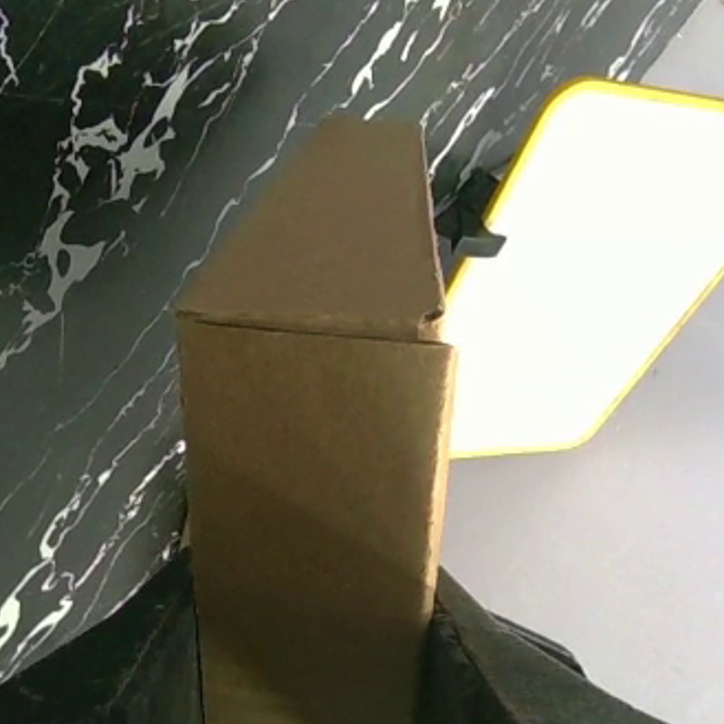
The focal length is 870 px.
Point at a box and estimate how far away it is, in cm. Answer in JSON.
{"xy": [315, 357], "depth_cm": 9.8}
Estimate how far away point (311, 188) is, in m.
0.154
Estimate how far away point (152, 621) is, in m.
0.105
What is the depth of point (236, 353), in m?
0.099
